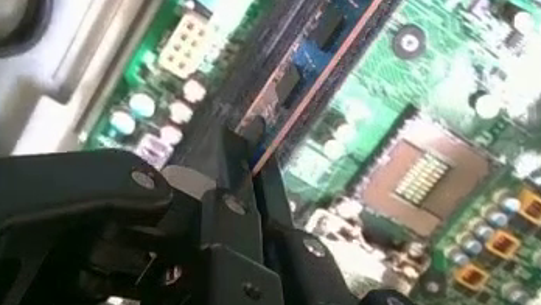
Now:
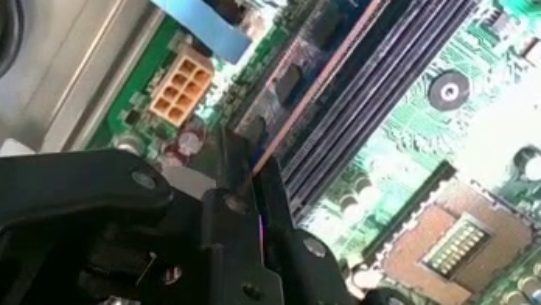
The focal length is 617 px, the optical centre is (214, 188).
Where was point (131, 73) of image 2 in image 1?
[144, 35]
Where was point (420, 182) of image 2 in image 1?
[390, 123]
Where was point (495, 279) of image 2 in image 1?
[459, 206]
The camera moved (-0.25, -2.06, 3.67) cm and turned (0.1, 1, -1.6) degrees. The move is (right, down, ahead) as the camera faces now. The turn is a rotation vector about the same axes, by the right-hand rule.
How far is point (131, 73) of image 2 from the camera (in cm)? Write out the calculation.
Same point in image 1: (144, 35)
Lens distortion: small
Corrected for the turn = (144, 35) rotated by (-0.1, -1, 1.6) degrees = (137, 34)
Parallax in y = 34 - 73 = -39 px
Pixels from centre = 34 - 188 = -154 px
Depth = (focal length × move down - pixels from centre × move ahead) / parallax = (617 × (-2.06) - (-154) × 3.67) / (-39) = (-1271.02 - (-565.18)) / (-39) = -705.84 / (-39) = 18.1 cm
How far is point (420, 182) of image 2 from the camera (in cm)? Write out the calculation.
Same point in image 1: (390, 123)
Lens distortion: small
Corrected for the turn = (390, 123) rotated by (-0.1, -1, 1.6) degrees = (380, 129)
Parallax in y = 129 - 182 = -53 px
Pixels from centre = 129 - 188 = -59 px
Depth = (focal length × move down - pixels from centre × move ahead) / parallax = (617 × (-2.06) - (-59) × 3.67) / (-53) = (-1271.02 - (-216.53)) / (-53) = -1054.49 / (-53) = 19.9 cm
